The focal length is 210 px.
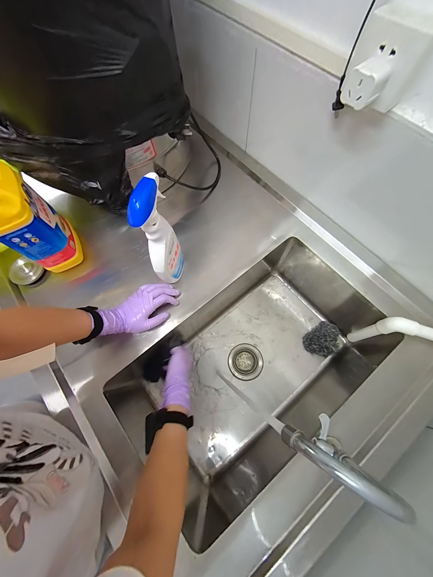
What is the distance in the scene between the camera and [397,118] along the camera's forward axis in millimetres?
349

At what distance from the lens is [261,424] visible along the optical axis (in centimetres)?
62.1

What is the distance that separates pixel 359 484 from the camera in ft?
0.685

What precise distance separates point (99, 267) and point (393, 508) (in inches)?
26.79

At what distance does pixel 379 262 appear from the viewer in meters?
0.529

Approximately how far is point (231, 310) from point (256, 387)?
25.8 centimetres

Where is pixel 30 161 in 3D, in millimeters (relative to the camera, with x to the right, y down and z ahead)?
(-438, -299, 494)

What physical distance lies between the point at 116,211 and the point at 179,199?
20.4 cm

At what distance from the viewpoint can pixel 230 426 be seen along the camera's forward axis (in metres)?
0.639

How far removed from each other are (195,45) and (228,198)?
0.432 meters

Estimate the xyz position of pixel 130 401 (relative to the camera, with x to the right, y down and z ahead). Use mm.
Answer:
(-259, 341, 633)

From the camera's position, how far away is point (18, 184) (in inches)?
16.39

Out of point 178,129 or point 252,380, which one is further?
point 252,380

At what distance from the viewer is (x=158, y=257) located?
1.414ft

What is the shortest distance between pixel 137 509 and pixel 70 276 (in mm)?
538

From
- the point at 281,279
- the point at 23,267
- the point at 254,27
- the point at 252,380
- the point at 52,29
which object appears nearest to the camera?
the point at 52,29

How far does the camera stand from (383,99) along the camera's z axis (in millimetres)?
327

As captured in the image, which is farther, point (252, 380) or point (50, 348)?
point (252, 380)

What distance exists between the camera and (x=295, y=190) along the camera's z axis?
60.1 centimetres

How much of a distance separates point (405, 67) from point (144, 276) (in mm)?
597

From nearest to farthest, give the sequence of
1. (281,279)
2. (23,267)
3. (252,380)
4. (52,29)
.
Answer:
(52,29), (23,267), (252,380), (281,279)

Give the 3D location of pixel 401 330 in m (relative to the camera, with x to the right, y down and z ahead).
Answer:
(0.396, 0.089, 0.449)

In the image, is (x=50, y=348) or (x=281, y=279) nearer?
(x=50, y=348)
